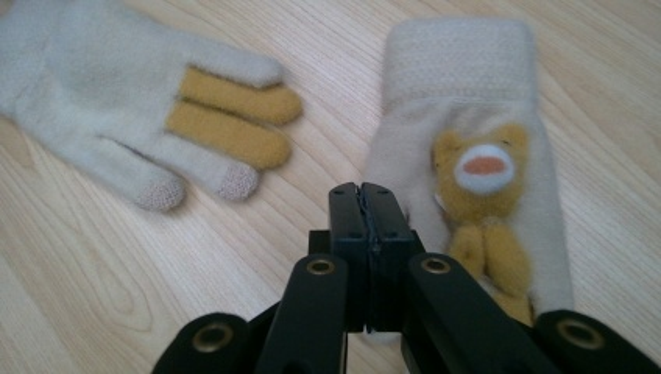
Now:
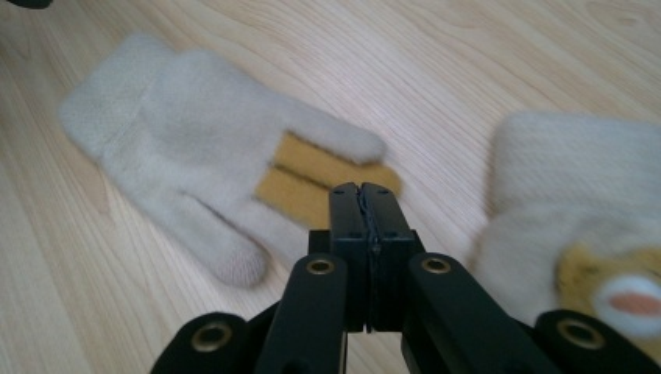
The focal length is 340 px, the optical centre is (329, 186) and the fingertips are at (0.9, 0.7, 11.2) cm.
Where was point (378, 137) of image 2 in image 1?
[277, 63]
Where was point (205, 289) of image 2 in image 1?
[132, 220]
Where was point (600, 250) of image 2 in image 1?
[468, 131]
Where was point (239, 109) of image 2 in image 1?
[139, 48]
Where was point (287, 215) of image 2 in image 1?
[198, 142]
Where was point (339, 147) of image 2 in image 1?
[239, 74]
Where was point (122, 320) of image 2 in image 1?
[59, 259]
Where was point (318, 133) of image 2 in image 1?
[219, 63]
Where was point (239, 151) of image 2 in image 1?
[146, 89]
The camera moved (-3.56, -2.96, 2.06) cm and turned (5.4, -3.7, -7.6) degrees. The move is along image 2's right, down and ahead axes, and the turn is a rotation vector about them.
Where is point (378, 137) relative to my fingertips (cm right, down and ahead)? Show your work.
Match in image 1: (277, 63)
Lens distortion: small
Without the rotation = (277, 63) rotated by (-5.4, 3.7, 7.6) degrees = (314, 95)
Shift in x = 314 - 378 = -64 px
Pixels from centre = 314 - 329 = -15 px
Depth = (focal length * move right - pixels from centre * move ahead) / shift = (340 * (-3.56) - (-15) * 2.06) / (-64) = (-1210.4 - (-30.9)) / (-64) = -1179.5 / (-64) = 18.4 cm
Right of the camera = (x - centre x) * depth / focal length = (378 - 329) * 18.4 / 340 = 2.7 cm
Down from the camera = (y - centre y) * depth / focal length = (137 - 186) * 18.4 / 340 = -2.7 cm
From the fingertips = (right, down, depth) - fingertips = (2.7, -2.7, 18.4) - (0.9, 0.7, 11.2) = (1.8, -3.4, 7.2) cm
Between the fingers? no
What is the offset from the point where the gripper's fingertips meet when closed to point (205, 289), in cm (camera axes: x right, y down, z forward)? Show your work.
Match in image 1: (132, 220)
Lens distortion: small
Without the rotation = (132, 220) rotated by (-5.4, 3.7, 7.6) degrees = (154, 226)
Shift in y = 226 - 289 = -63 px
Pixels from centre = 226 - 186 = 40 px
Depth = (focal length * move down - pixels from centre * move ahead) / shift = (340 * (-2.96) - 40 * 2.06) / (-63) = (-1006.4 - 82.4) / (-63) = -1088.8 / (-63) = 17.3 cm
Right of the camera = (x - centre x) * depth / focal length = (205 - 329) * 17.3 / 340 = -6.3 cm
Down from the camera = (y - centre y) * depth / focal length = (289 - 186) * 17.3 / 340 = 5.2 cm
From the fingertips = (right, down, depth) - fingertips = (-6.3, 5.2, 17.3) - (0.9, 0.7, 11.2) = (-7.2, 4.5, 6.1) cm
Between the fingers? no
